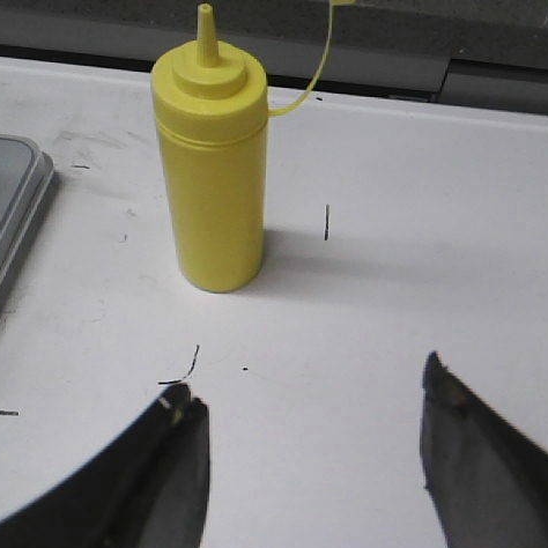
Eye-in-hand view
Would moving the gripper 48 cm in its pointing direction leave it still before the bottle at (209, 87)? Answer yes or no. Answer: no
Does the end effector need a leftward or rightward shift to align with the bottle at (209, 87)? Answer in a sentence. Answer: In this image, the bottle at (209, 87) sits on the gripper's left.
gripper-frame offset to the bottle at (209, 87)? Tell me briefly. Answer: Go 5.0 cm left, 5.4 cm up and 19.8 cm forward.
